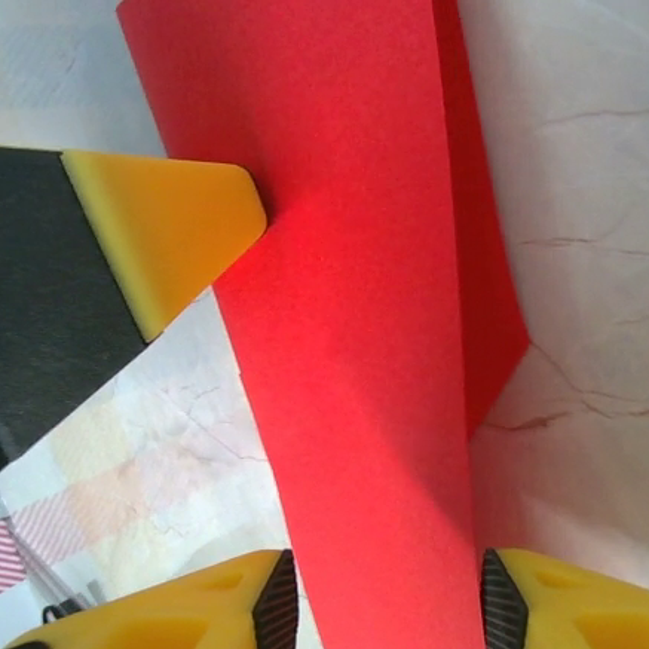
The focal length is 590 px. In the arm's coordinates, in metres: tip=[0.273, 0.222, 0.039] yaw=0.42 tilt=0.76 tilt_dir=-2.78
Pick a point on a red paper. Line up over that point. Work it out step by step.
Red paper: pixel (328, 95)
Where the gripper would land: (495, 492)
Offset right in the image ≈ -0.036 m
Offset up in the image ≈ 0.071 m
Image right, in the arm's axes = (cos(yaw), sin(yaw)) = (cos(0.42), sin(0.42)) = (0.913, 0.408)
Image up, in the arm's axes = (-sin(yaw), cos(yaw)) = (-0.408, 0.913)
Move = offset right × image right + offset up × image up = -0.036 × (0.913, 0.408) + 0.071 × (-0.408, 0.913) = (-0.062, 0.050) m
Target = tip + move = (0.273, 0.222) + (-0.062, 0.050) = (0.211, 0.272) m
Distance to move = √((-0.062)² + 0.050²) = 0.080 m
Lined up before the move (within 0.02 m)? 0.080 ≥ 0.02, so no
